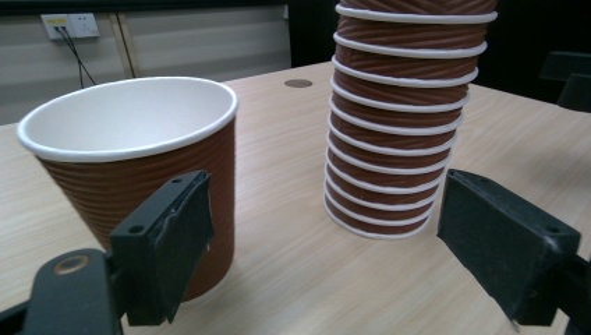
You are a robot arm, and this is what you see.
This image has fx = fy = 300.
Who is nearer to the camera, the cup near x=141, y=159 or point x=523, y=313? point x=523, y=313
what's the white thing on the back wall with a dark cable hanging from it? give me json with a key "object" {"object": "power outlet"}
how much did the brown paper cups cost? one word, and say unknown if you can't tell unknown
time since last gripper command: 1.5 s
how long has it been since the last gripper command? 1.5 seconds
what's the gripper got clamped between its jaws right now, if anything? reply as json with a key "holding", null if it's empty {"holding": null}
